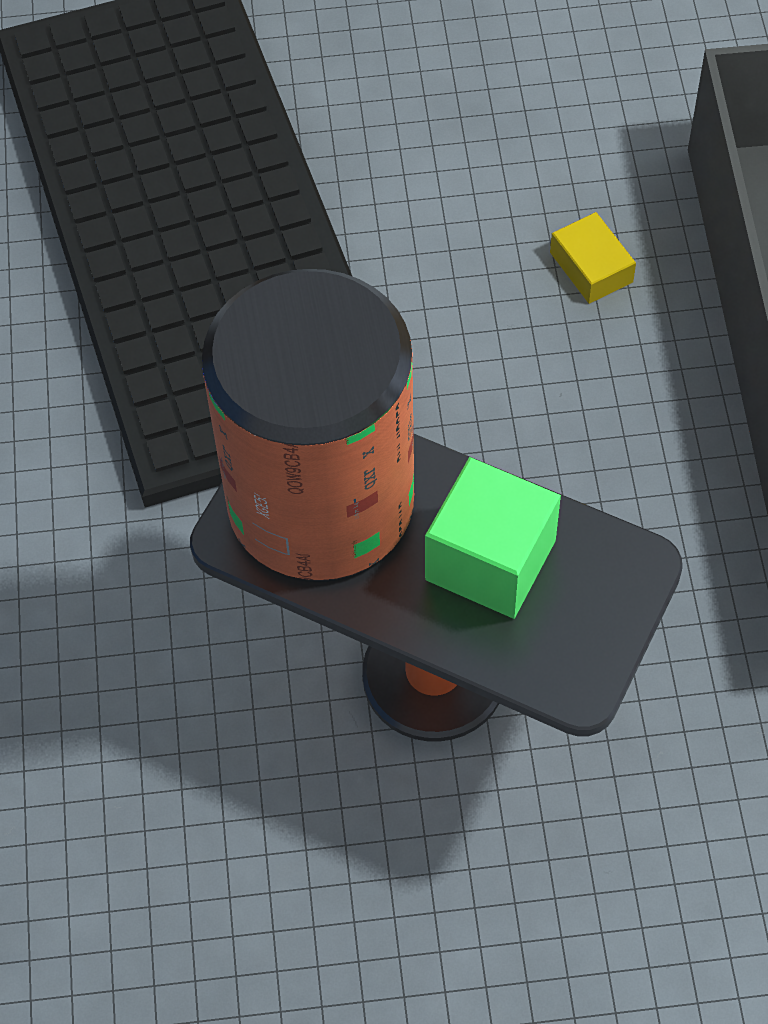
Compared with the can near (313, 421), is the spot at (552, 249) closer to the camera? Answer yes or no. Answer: No.
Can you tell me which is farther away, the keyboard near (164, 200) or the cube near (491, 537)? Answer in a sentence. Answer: The keyboard lies farther out.
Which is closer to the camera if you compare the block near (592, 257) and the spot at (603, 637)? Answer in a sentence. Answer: The nearer one is the spot at (603, 637).
